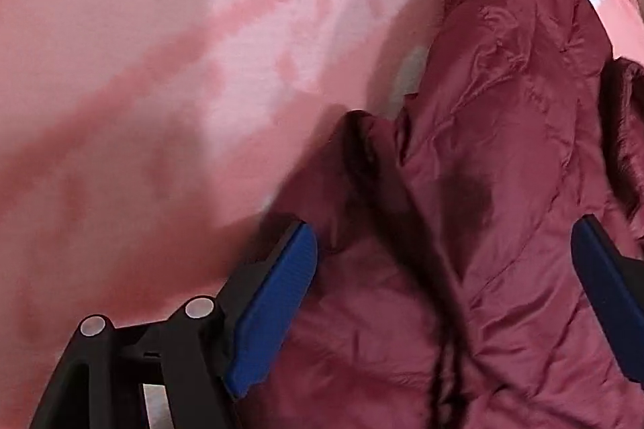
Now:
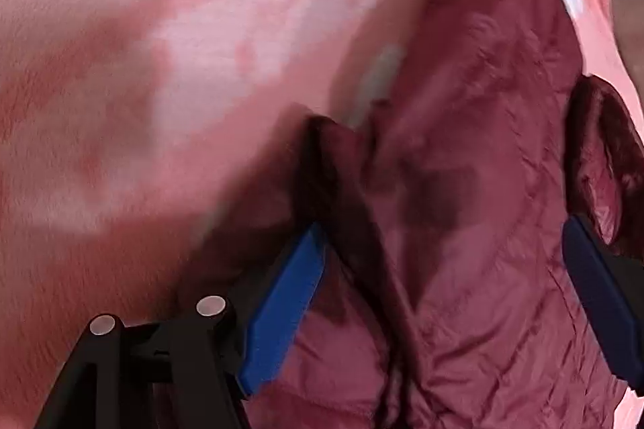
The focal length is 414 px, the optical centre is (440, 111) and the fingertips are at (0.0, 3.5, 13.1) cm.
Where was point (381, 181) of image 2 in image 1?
[418, 164]
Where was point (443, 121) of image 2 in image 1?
[468, 104]
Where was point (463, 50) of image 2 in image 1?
[479, 40]
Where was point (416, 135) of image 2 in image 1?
[445, 119]
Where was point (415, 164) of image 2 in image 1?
[447, 146]
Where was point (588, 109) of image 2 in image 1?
[621, 90]
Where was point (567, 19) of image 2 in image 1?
[589, 6]
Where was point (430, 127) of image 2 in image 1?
[456, 111]
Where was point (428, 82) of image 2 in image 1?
[450, 71]
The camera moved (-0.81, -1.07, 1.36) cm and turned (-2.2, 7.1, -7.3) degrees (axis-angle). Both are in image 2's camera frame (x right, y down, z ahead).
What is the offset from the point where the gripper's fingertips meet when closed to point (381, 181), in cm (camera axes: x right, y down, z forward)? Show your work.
Match in image 1: (418, 164)
Lens distortion: small
Corrected for the turn = (418, 164) rotated by (2.2, -7.1, 7.3) degrees = (361, 142)
Shift in y = 142 − 181 = -39 px
Pixels from centre = 142 − 111 = 31 px
Depth = (focal length × move down − pixels from centre × move ahead) ÷ shift = (414 × (-1.07) − 31 × 1.36) ÷ (-39) = (-442.98 − 42.16) ÷ (-39) = -485.14 ÷ (-39) = 12.4 cm
Right of the camera = (x − centre x) × depth ÷ focal length = (381 − 440) × 12.4 ÷ 414 = -1.8 cm
Down from the camera = (y − centre y) × depth ÷ focal length = (181 − 111) × 12.4 ÷ 414 = 2.1 cm
From the fingertips = (right, down, depth) − fingertips = (-1.8, 2.1, 12.4) − (0.0, 3.5, 13.1) = (-1.8, -1.4, -0.7) cm
Between the fingers? maybe
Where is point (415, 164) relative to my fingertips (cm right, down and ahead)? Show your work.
Match in image 1: (447, 146)
Lens distortion: small
Corrected for the turn = (447, 146) rotated by (2.2, -7.1, 7.3) degrees = (392, 128)
Shift in y = 128 − 164 = -36 px
Pixels from centre = 128 − 111 = 17 px
Depth = (focal length × move down − pixels from centre × move ahead) ÷ shift = (414 × (-1.07) − 17 × 1.36) ÷ (-36) = (-442.98 − 23.12) ÷ (-36) = -466.1 ÷ (-36) = 12.9 cm
Right of the camera = (x − centre x) × depth ÷ focal length = (415 − 440) × 12.9 ÷ 414 = -0.8 cm
Down from the camera = (y − centre y) × depth ÷ focal length = (164 − 111) × 12.9 ÷ 414 = 1.7 cm
From the fingertips = (right, down, depth) − fingertips = (-0.8, 1.7, 12.9) − (0.0, 3.5, 13.1) = (-0.8, -1.8, -0.2) cm
Between the fingers? maybe
